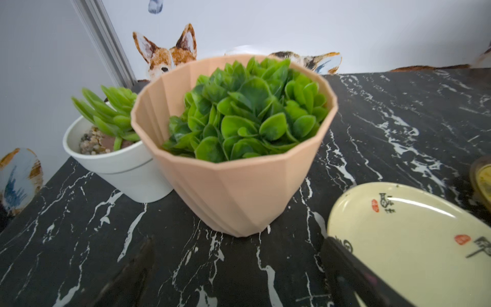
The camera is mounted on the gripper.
**In this picture, how far from the camera is the cream plate at (422, 243)?**
14.9 centimetres

**Side offset from my fingertips to the cream plate at (422, 243)?**
Right by 15.8 centimetres

